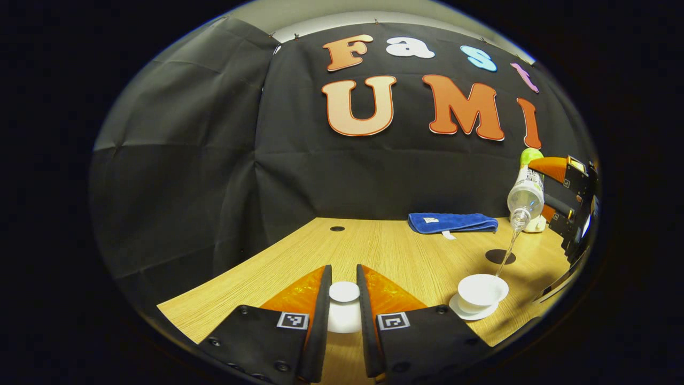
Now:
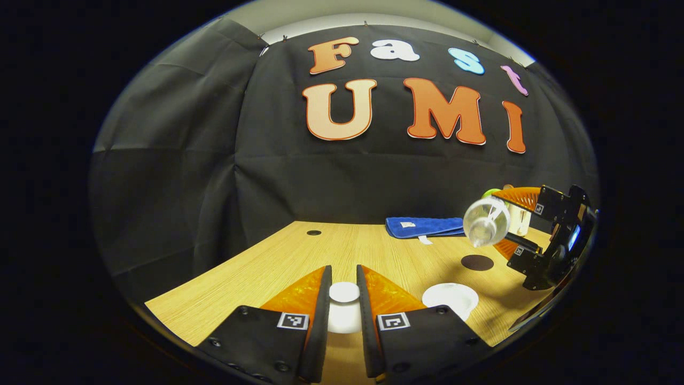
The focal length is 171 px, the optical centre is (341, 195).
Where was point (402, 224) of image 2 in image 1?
[425, 220]
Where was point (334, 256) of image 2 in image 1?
[361, 251]
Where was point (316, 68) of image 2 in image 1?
[333, 65]
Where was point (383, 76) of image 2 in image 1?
[402, 73]
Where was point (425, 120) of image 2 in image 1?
[445, 115]
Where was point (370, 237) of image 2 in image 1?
[394, 232]
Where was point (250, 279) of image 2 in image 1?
[277, 277]
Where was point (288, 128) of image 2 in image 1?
[309, 125]
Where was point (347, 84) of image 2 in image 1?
[367, 81]
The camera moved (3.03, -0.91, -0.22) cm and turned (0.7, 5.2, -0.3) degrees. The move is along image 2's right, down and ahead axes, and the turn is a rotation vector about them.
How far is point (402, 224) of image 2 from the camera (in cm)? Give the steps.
In image 1: (425, 220)
Lens distortion: too large to triangulate
Depth by eye ≈ 58.7 cm
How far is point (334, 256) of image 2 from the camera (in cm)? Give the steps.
In image 1: (361, 251)
Lens distortion: too large to triangulate
Depth by eye ≈ 41.2 cm
